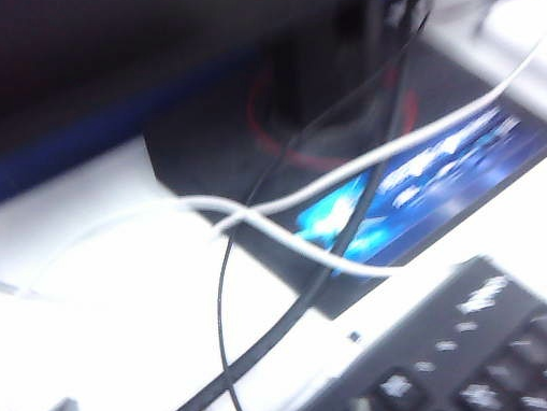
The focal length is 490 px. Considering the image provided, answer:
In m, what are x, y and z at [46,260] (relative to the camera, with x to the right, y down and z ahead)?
(-0.140, 0.034, 0.299)

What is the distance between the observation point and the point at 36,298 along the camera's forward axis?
0.282m

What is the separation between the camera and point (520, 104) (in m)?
0.368

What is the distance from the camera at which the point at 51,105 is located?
172mm

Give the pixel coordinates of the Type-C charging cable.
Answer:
(265, 231)

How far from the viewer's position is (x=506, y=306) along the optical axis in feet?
0.833

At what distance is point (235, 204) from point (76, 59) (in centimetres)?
16.0

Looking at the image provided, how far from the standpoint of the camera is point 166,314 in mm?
273

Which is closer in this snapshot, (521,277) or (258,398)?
(258,398)

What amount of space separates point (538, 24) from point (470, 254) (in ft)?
0.740

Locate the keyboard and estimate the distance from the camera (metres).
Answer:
(448,381), 0.228 metres

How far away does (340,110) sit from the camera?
0.342 m

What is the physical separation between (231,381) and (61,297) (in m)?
0.115

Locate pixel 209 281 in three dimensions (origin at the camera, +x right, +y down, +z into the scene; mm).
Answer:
(-38, 45, 285)

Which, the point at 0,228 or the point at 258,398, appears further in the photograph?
the point at 0,228

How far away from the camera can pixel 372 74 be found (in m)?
0.332

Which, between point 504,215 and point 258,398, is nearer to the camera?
point 258,398

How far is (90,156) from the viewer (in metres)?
0.351

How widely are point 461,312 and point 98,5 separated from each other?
0.707 ft
